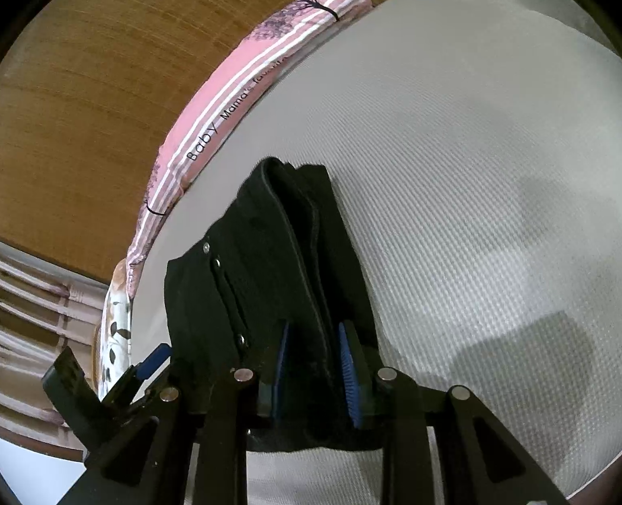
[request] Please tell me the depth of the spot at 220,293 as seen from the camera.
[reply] 17.9 centimeters
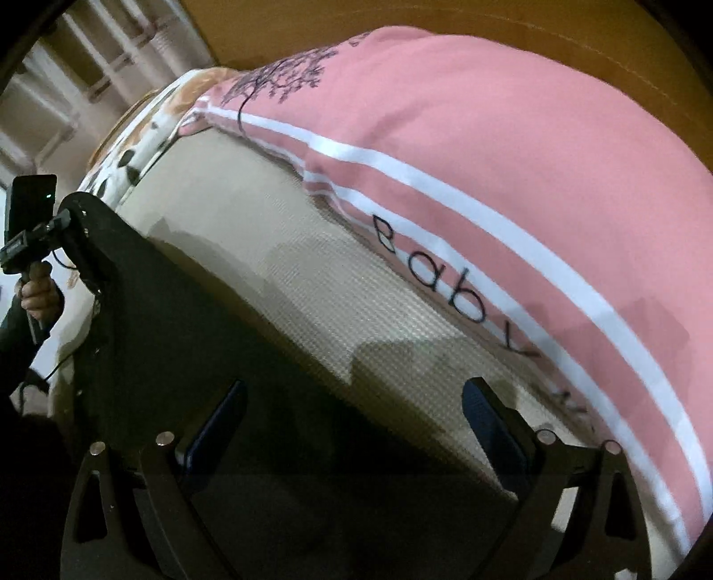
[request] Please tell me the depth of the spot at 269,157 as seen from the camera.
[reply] 25.5 centimeters
